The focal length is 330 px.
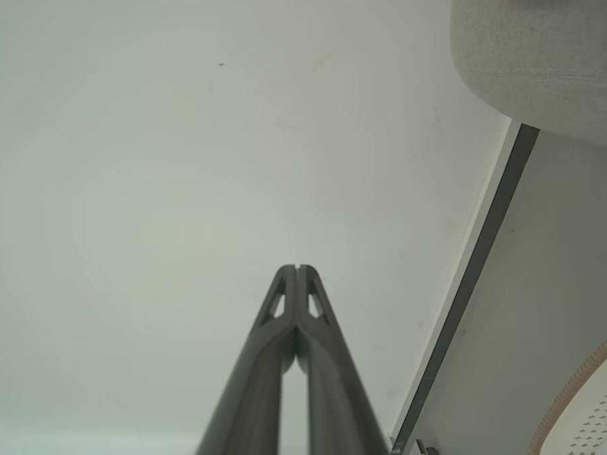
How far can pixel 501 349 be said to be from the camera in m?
0.670

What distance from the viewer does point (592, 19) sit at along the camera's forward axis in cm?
17.8

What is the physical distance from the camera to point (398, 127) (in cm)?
61.0

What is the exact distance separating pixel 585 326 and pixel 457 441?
0.477 m

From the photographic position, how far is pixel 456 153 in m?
0.638

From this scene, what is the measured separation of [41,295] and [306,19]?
777 millimetres

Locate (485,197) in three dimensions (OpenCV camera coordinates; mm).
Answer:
(370, -61, 670)

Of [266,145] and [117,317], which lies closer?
[266,145]

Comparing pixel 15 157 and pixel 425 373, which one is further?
pixel 425 373

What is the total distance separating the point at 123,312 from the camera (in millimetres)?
742

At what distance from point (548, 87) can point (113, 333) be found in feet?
2.961

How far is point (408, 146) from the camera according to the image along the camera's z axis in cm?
62.6

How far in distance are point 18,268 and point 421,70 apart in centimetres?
88.5

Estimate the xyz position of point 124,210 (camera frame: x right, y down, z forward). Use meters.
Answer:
(-0.354, -0.034, 0.640)

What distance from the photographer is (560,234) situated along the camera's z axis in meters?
0.563

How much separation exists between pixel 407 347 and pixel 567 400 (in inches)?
19.61

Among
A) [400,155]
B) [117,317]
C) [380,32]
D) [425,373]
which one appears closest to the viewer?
[380,32]

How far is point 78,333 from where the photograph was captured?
0.754 metres

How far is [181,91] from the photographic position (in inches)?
22.12

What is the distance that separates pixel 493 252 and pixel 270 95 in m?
0.579

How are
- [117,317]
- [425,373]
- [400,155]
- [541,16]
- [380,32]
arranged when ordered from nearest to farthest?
[541,16] < [380,32] < [400,155] < [117,317] < [425,373]

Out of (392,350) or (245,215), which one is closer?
(245,215)

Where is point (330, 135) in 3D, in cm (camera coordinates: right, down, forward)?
(4.7, -16.7, 60.9)
